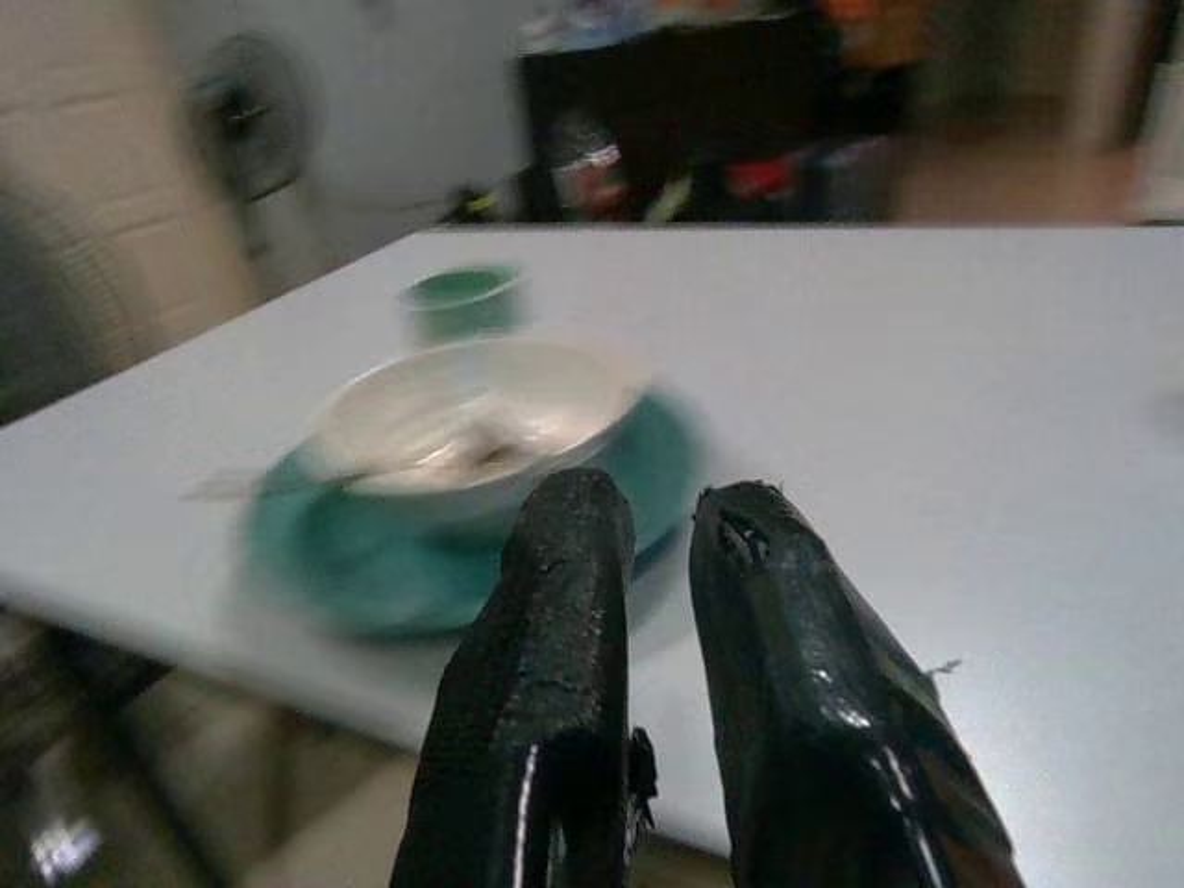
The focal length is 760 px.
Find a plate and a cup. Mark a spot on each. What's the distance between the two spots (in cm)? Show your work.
Plate: pixel (343, 559), depth ≈ 37.1 cm
Cup: pixel (457, 304), depth ≈ 47.4 cm
Difference in the image plane ≈ 14.9 cm
Depth difference = 47.4 − 37.1 = 10.3 cm
Straight-line distance = √(difference in the image plane² + depth difference²) = √(14.9² + 10.3²) = 18.1 cm
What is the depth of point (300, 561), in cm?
36.2
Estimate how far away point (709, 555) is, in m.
0.082
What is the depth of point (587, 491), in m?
0.084
